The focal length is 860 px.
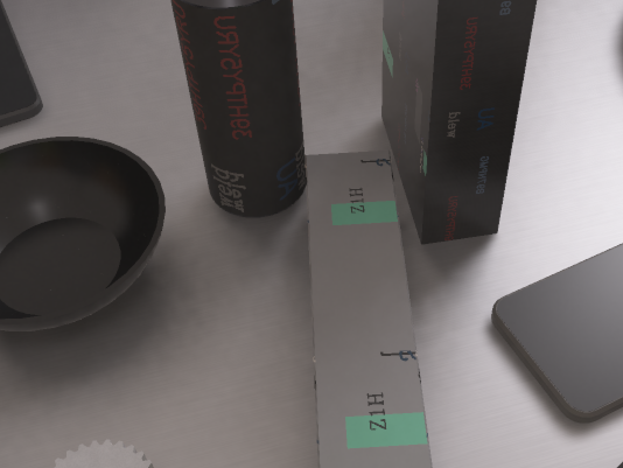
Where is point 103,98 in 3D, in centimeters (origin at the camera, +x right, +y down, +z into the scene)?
(-12.6, -8.2, 52.9)

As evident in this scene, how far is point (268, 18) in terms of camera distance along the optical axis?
1.207 feet

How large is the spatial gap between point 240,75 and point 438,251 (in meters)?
0.134

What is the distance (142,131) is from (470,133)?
209 millimetres

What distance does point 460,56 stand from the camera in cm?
35.2

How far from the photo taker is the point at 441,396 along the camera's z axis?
1.240 feet

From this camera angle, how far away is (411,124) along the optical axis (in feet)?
1.372

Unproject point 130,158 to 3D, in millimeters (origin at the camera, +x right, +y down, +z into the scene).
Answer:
(-92, -38, 440)

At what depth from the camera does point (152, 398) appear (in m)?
0.385

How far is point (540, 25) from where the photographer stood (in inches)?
21.94

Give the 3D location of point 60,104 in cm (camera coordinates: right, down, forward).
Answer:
(-15.2, -7.8, 52.7)

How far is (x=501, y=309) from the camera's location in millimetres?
397

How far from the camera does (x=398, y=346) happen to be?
351 millimetres

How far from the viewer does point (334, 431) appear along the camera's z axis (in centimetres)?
32.7
